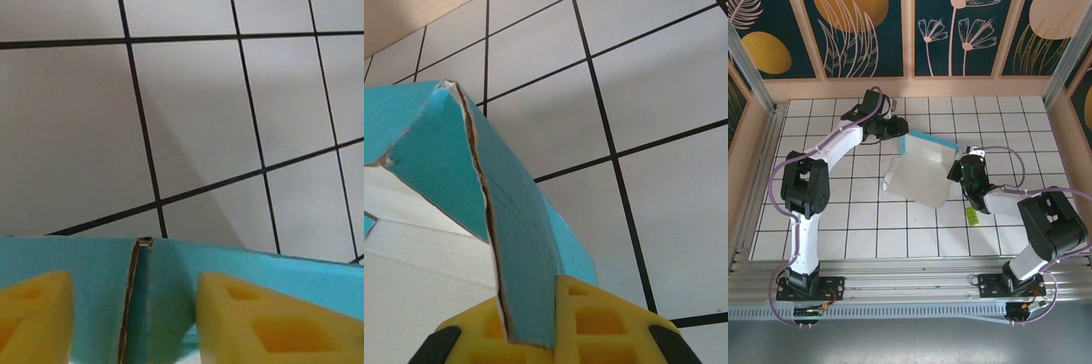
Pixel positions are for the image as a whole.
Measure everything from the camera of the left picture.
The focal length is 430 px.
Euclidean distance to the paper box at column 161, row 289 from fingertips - 0.008 m
